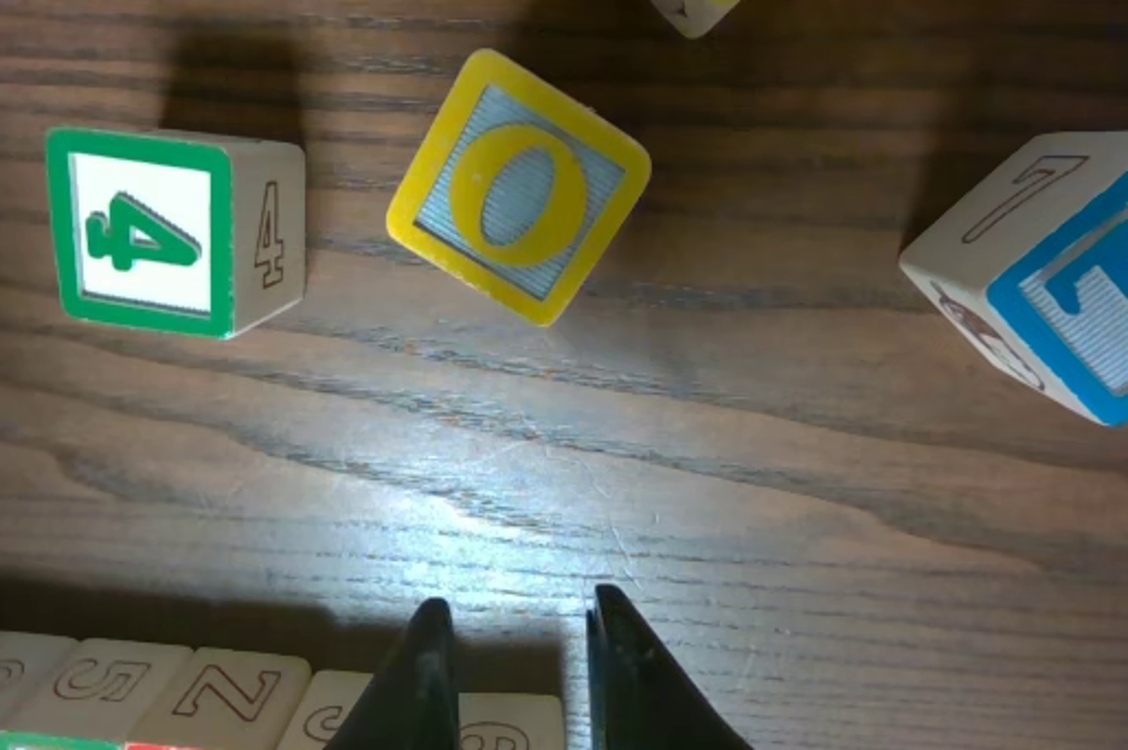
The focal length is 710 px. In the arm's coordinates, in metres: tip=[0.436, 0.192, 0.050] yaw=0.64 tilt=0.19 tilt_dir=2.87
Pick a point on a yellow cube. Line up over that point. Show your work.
Yellow cube: at (525, 178)
Where the gripper would land: (535, 484)
Offset right in the image ≈ 0.000 m
Offset up in the image ≈ 0.061 m
Image right, in the arm's axes = (cos(yaw), sin(yaw)) = (cos(0.64), sin(0.64)) = (0.802, 0.597)
Image up, in the arm's axes = (-sin(yaw), cos(yaw)) = (-0.597, 0.802)
Move = offset right * image right + offset up * image up = 0.000 * (0.802, 0.597) + 0.061 * (-0.597, 0.802) = (-0.036, 0.049) m
Goal = tip + move = (0.436, 0.192) + (-0.036, 0.049) = (0.400, 0.241) m
Distance to move = sqrt((-0.036)^2 + 0.049^2) = 0.061 m
Lined up before the move (within 0.02 m)? 0.061 >= 0.02, so no
